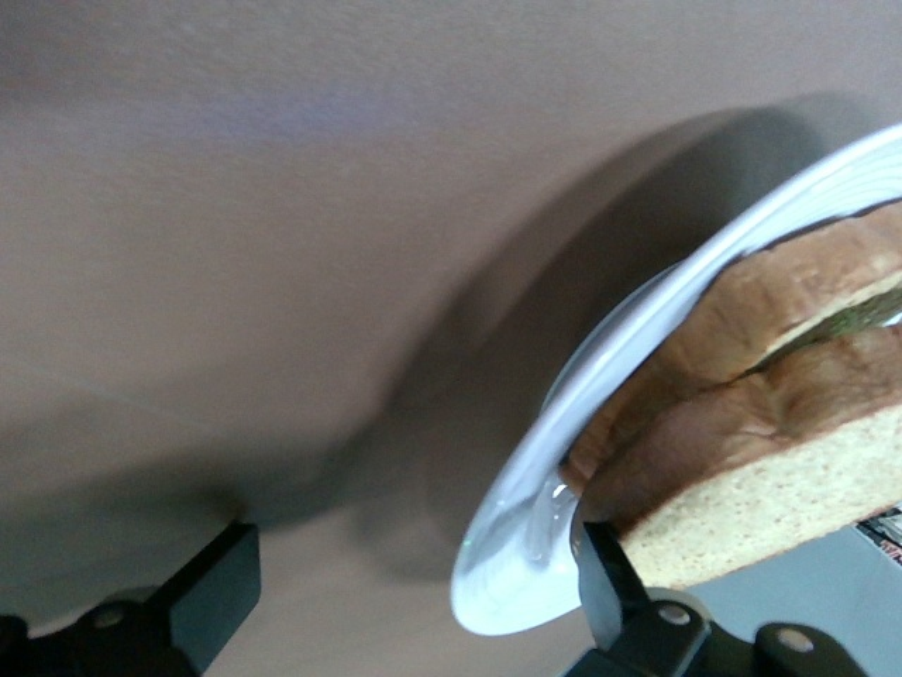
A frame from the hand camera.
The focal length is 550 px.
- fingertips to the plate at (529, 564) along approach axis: 3 centimeters.
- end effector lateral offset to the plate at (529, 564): 4 centimeters right.
